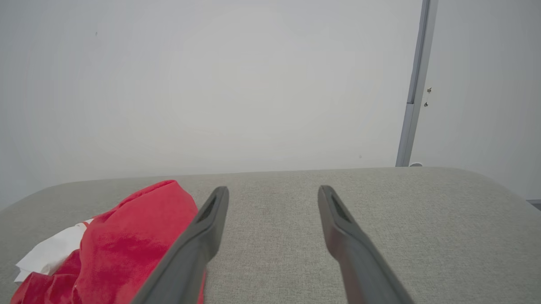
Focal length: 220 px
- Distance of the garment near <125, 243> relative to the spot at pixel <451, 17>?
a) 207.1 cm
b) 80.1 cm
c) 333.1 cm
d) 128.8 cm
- b
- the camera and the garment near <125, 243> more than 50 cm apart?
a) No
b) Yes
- a
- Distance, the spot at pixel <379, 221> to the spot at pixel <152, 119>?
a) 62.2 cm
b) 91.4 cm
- a
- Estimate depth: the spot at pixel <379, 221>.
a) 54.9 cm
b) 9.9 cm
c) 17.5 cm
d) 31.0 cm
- d
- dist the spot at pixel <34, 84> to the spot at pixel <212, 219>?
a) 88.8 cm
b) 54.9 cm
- a
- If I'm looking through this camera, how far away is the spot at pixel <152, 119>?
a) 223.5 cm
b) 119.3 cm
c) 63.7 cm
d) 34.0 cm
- c
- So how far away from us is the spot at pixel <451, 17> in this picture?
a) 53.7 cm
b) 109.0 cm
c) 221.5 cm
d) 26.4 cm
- a
